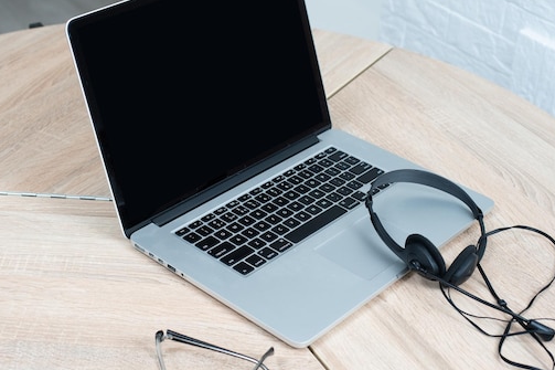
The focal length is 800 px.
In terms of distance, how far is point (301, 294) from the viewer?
0.88 m

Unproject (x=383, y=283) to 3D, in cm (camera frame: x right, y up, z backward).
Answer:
(12, -11, -90)

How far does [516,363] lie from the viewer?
82cm

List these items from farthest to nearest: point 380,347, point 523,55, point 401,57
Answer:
point 523,55
point 401,57
point 380,347

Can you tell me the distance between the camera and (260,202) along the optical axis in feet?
3.37

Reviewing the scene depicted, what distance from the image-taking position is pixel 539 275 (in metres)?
0.95

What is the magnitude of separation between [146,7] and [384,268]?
43 cm

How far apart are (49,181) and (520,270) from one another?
2.03 ft

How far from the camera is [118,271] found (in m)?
0.93

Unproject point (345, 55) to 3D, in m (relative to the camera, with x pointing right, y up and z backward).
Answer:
(0.12, 0.23, -1.42)

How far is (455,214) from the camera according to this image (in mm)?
1020

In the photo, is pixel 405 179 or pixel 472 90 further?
pixel 472 90

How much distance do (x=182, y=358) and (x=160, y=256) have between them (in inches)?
6.1

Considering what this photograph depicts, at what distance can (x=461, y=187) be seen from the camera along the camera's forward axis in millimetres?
1092

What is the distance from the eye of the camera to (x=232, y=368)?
80 cm

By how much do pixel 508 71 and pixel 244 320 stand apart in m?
1.37

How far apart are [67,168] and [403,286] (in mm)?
497

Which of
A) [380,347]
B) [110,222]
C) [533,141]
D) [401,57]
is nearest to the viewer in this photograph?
[380,347]

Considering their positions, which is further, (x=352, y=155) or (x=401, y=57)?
(x=401, y=57)

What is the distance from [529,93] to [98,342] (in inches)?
56.9

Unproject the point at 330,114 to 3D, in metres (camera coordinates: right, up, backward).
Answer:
(0.08, 0.11, -1.25)

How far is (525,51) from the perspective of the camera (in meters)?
1.93
